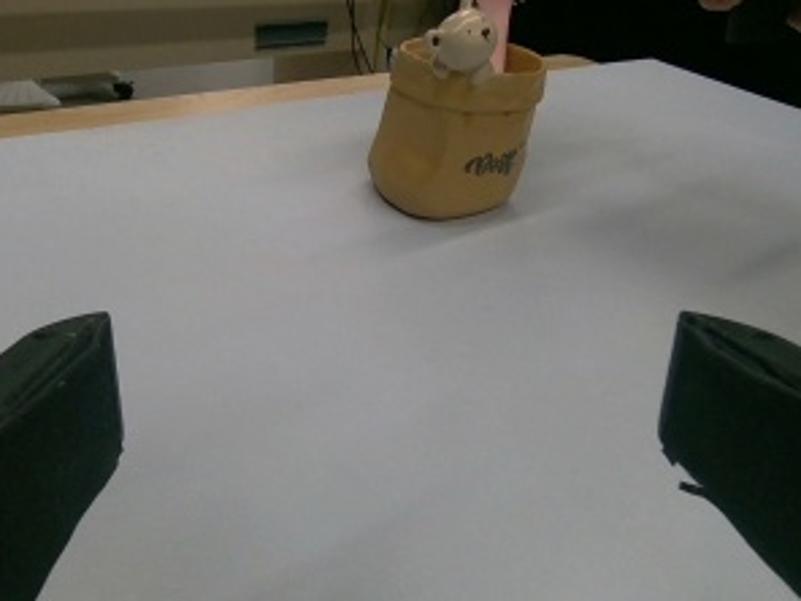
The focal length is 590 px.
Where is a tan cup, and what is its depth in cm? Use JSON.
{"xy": [450, 144], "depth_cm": 28.9}
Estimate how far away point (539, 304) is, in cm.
26.4
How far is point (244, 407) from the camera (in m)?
0.202
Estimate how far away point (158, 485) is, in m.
0.175
